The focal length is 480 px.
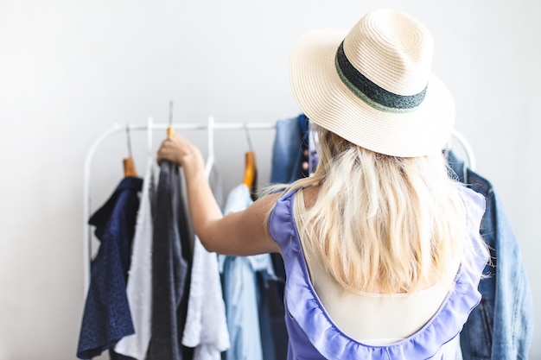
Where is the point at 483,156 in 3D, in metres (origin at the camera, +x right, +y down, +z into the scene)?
(0.74, -0.08, 1.68)

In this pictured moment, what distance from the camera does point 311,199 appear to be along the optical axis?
0.85m

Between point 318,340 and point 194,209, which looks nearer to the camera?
point 318,340

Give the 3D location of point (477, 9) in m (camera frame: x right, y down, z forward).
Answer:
(0.70, -0.58, 1.64)

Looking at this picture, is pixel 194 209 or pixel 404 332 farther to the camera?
pixel 194 209

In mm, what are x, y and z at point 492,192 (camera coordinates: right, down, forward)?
(562, 33, 1227)

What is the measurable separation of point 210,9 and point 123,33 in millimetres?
308

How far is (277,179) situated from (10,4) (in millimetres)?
1091

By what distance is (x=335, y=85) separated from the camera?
85 centimetres

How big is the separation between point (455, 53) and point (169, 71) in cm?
99

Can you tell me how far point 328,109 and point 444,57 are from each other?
3.31 ft

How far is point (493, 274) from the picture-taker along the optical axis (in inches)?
47.9

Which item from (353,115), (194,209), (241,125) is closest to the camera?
(353,115)

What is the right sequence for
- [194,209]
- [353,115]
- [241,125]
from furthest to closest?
[241,125] > [194,209] > [353,115]

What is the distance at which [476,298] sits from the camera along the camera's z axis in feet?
2.92

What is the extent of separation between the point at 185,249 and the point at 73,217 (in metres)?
0.57

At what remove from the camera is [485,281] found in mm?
1239

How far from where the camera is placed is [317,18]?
167 cm

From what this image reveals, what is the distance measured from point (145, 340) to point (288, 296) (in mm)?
611

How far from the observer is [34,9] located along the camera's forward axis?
1.64 metres

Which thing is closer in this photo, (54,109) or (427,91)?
(427,91)

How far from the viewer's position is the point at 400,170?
821mm

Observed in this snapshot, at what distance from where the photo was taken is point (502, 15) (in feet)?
5.37
